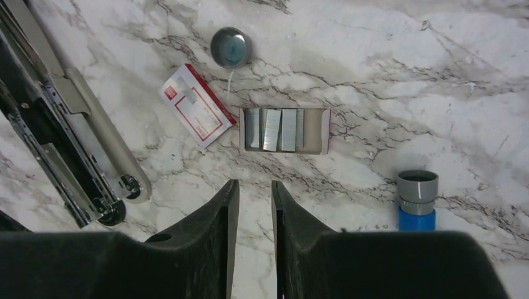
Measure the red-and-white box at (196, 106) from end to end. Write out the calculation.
True size ~ 6.8 cm
Opposite edges: (172, 76), (219, 135)
Size in the image = sqrt((219 - 172)**2 + (135 - 76)**2) = 75 px
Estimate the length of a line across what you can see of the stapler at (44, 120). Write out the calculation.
True size ~ 8.7 cm
Opposite edges: (20, 137), (91, 90)
Size in the image = sqrt((91 - 20)**2 + (137 - 90)**2) = 85 px
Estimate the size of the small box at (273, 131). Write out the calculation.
True size ~ 7.6 cm
Opposite edges: (239, 131), (329, 131)
Size in the image = 329 - 239 = 90 px
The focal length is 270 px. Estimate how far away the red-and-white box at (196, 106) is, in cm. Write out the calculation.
Distance from the camera = focal length * true size / size in the image = 270 * 6.8 / 75 = 24.5 cm
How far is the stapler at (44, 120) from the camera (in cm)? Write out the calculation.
Distance from the camera = focal length * true size / size in the image = 270 * 8.7 / 85 = 27.6 cm
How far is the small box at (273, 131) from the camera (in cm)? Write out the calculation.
Distance from the camera = focal length * true size / size in the image = 270 * 7.6 / 90 = 22.8 cm
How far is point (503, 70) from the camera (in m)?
0.196
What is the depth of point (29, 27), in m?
0.253
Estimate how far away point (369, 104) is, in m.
0.221
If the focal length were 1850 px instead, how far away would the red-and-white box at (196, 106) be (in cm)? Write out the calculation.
Distance from the camera = focal length * true size / size in the image = 1850 * 6.8 / 75 = 167.7 cm
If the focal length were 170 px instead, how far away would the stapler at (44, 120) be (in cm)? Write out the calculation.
Distance from the camera = focal length * true size / size in the image = 170 * 8.7 / 85 = 17.4 cm
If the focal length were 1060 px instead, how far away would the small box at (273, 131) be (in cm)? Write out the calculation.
Distance from the camera = focal length * true size / size in the image = 1060 * 7.6 / 90 = 89.5 cm
